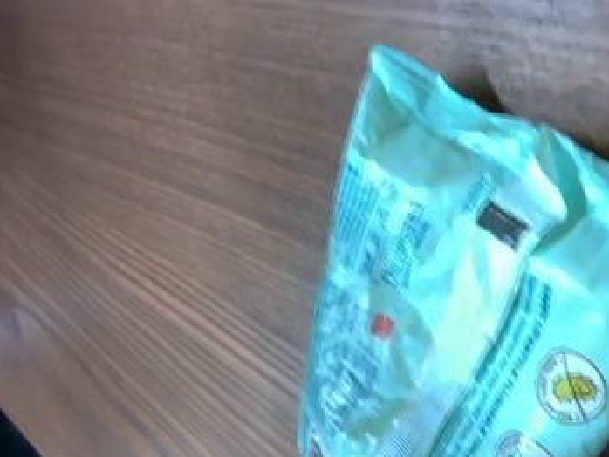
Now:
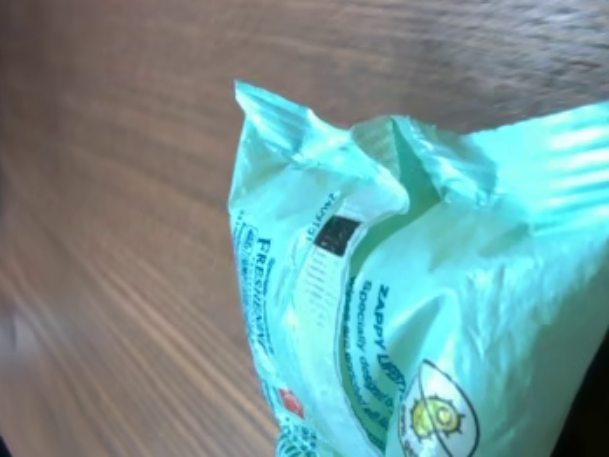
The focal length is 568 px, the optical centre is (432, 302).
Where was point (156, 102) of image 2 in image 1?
[150, 110]
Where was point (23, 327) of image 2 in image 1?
[26, 318]
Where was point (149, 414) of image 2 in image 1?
[171, 385]
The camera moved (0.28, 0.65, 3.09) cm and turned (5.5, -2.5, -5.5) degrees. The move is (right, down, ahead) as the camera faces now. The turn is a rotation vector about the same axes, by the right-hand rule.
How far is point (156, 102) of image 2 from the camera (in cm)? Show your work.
Same point in image 1: (150, 110)
Lens distortion: small
With the camera's turn undone = (150, 110) rotated by (-5.5, 2.5, 5.5) degrees = (204, 149)
Parallax in x = 204 - 156 = 48 px
Pixels from centre = 204 - 432 = -228 px
Depth = (focal length × move right - pixels from centre × move ahead) / parallax = (568 × 0.28 - (-228) × 3.09) / 48 = (159.04 - (-704.52)) / 48 = 863.56 / 48 = 18.0 cm
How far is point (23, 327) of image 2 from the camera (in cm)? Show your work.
Same point in image 1: (26, 318)
Lens distortion: small
With the camera's turn undone = (26, 318) rotated by (-5.5, 2.5, 5.5) degrees = (59, 335)
Parallax in x = 59 - 23 = 36 px
Pixels from centre = 59 - 432 = -373 px
Depth = (focal length × move right - pixels from centre × move ahead) / parallax = (568 × 0.28 - (-373) × 3.09) / 36 = (159.04 - (-1152.57)) / 36 = 1311.61 / 36 = 36.4 cm
